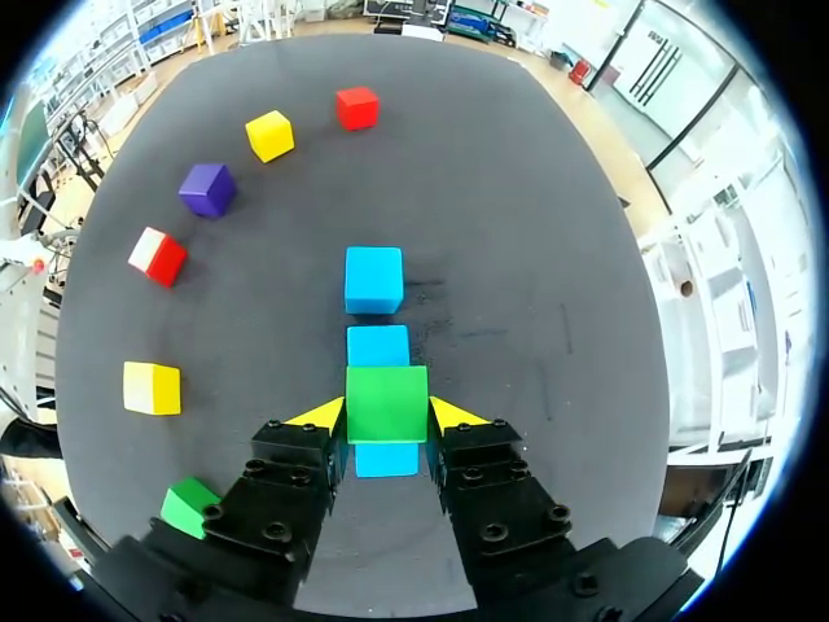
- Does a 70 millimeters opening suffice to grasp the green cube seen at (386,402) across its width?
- Yes
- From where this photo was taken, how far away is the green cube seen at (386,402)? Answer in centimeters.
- 9.1 centimeters
